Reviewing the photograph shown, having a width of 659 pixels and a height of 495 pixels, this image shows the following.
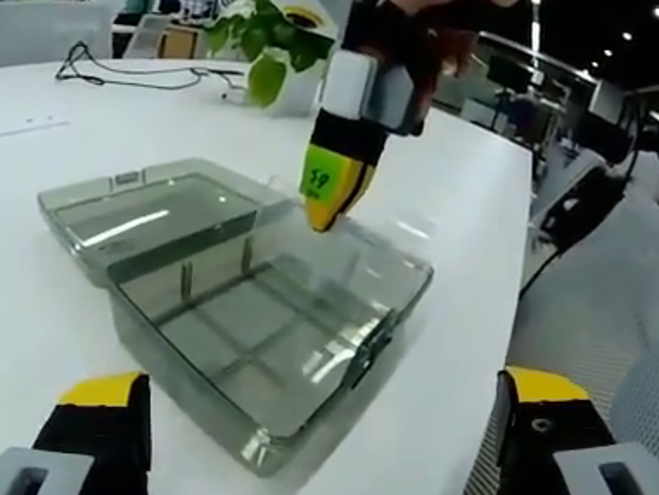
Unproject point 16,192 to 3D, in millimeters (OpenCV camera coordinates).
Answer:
(-279, -41, 233)

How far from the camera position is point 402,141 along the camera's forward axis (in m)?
0.774

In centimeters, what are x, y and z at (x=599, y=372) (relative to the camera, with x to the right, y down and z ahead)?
(18.6, 9.1, 19.1)

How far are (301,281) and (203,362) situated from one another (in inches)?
4.05

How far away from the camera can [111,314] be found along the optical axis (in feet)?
0.598

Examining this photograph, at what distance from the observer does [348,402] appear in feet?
0.608

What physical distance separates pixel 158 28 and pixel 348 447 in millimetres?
3120

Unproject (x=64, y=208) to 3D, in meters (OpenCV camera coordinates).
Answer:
(-0.184, -0.023, 0.204)

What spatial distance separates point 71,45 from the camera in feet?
2.553

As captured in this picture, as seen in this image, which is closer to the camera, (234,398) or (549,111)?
(234,398)

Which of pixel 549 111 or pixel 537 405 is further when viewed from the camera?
pixel 549 111

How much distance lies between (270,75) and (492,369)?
22.86 inches

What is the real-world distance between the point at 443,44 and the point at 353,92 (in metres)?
0.078

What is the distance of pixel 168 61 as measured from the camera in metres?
0.994

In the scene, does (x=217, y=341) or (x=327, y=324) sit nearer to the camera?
(x=217, y=341)

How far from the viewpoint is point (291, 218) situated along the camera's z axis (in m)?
0.267

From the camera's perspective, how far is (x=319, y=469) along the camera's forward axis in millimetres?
146

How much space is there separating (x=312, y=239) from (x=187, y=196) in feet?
0.342

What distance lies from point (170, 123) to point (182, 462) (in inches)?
18.77

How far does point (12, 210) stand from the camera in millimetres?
215

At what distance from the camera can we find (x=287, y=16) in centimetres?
20.2

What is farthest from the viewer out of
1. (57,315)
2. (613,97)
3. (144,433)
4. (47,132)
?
(613,97)

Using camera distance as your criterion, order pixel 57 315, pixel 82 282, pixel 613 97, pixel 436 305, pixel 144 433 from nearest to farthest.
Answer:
pixel 144 433
pixel 57 315
pixel 82 282
pixel 436 305
pixel 613 97
